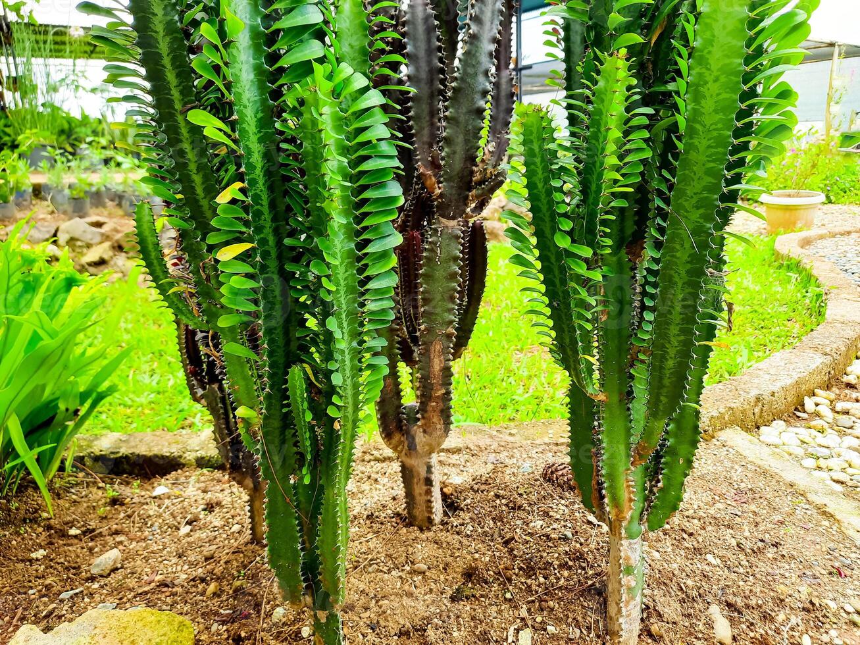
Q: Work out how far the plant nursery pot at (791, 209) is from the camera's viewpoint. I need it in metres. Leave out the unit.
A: 3.95
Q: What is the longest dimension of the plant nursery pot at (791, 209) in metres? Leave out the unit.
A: 0.33
